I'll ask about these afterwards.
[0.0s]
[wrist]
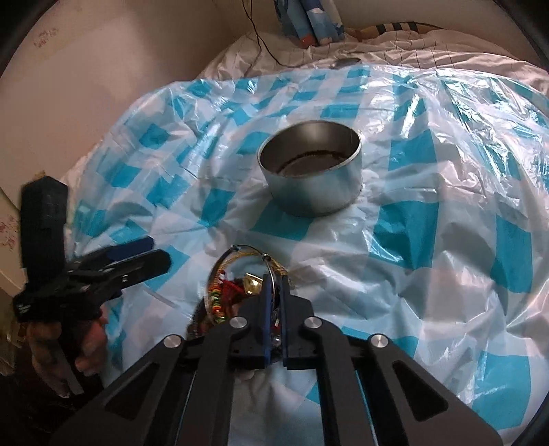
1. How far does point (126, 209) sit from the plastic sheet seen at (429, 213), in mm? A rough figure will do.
423 millimetres
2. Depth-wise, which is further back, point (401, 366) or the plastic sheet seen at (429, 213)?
The plastic sheet seen at (429, 213)
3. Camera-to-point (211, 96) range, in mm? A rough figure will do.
469 millimetres
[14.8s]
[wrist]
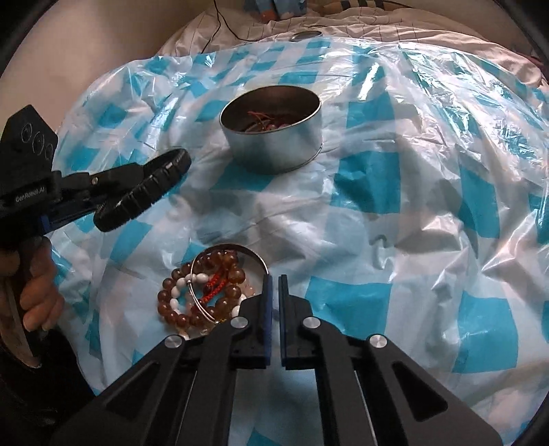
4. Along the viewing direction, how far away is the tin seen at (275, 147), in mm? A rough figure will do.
165 millimetres
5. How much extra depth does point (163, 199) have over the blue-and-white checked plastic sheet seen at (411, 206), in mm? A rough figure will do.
104 millimetres
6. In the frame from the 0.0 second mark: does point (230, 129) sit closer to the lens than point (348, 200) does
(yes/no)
No
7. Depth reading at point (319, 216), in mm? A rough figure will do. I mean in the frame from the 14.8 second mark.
153 millimetres
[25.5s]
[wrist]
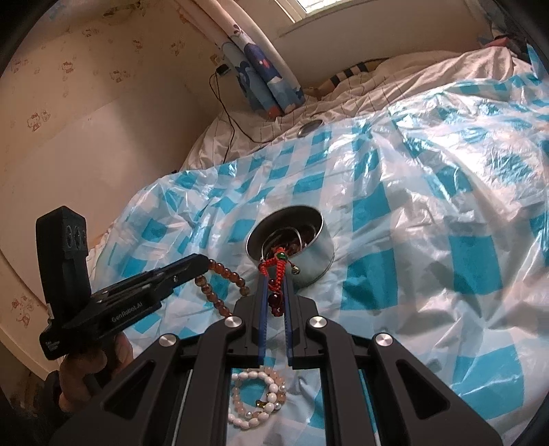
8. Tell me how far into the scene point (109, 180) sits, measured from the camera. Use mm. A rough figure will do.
658 millimetres
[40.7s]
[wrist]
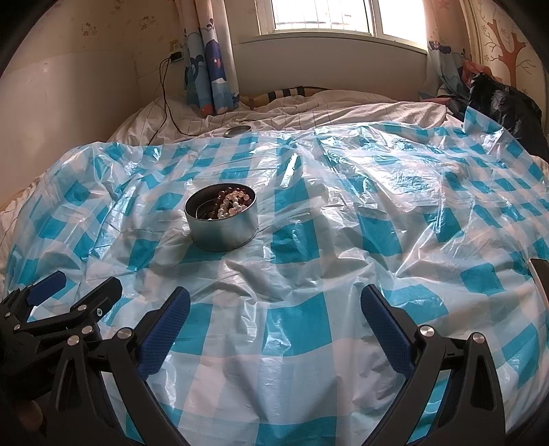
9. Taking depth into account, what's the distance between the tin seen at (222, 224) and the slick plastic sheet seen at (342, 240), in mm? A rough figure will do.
137 millimetres
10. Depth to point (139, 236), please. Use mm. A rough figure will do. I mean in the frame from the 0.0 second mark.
300 millimetres
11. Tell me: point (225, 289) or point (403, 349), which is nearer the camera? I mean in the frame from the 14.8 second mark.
Point (403, 349)
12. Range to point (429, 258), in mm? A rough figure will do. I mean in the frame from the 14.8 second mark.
109 millimetres
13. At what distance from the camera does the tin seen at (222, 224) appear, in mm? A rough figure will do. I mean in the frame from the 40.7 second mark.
239 millimetres
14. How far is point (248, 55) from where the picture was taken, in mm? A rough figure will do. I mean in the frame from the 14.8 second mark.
410 millimetres
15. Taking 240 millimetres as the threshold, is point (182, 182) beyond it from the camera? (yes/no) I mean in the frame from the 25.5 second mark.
Yes
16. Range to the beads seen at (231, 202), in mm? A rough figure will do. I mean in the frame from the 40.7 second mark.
270 millimetres
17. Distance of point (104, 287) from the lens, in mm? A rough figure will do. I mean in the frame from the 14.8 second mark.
152 millimetres
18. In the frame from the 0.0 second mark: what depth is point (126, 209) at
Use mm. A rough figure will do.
308 millimetres
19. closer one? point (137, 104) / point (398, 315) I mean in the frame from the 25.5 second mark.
Point (398, 315)
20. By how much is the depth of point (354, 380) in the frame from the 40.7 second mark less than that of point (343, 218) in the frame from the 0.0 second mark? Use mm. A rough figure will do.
70 millimetres
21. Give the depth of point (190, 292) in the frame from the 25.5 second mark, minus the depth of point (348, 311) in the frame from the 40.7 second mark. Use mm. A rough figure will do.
178 millimetres
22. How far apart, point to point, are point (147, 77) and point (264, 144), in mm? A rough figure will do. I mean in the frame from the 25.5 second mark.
868 millimetres
